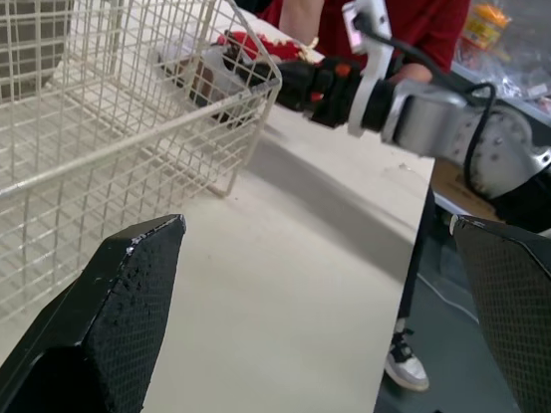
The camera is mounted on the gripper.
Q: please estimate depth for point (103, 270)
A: 3 inches.
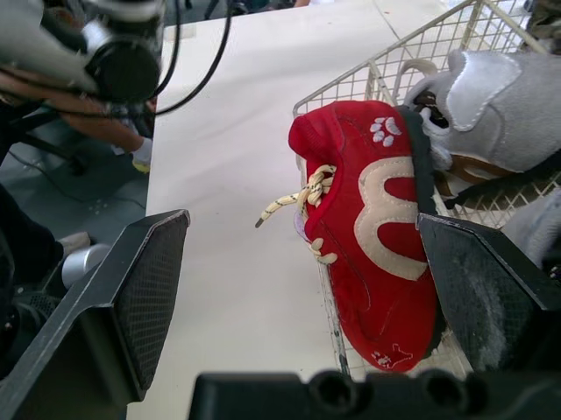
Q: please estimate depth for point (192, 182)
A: 16 inches.
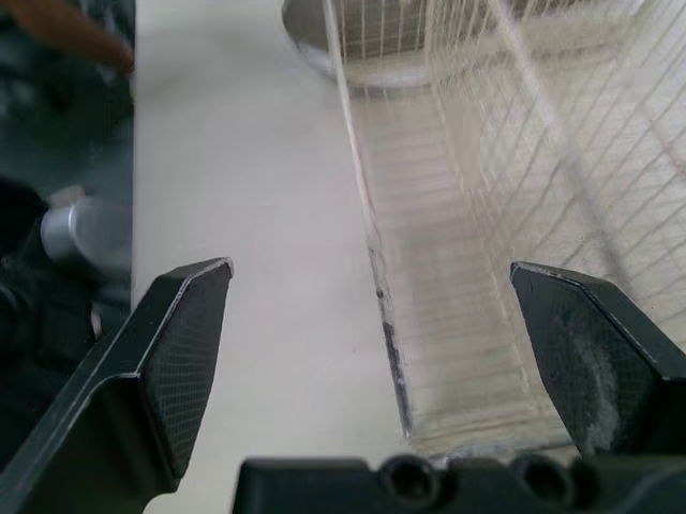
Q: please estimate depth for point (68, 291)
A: 15 inches.
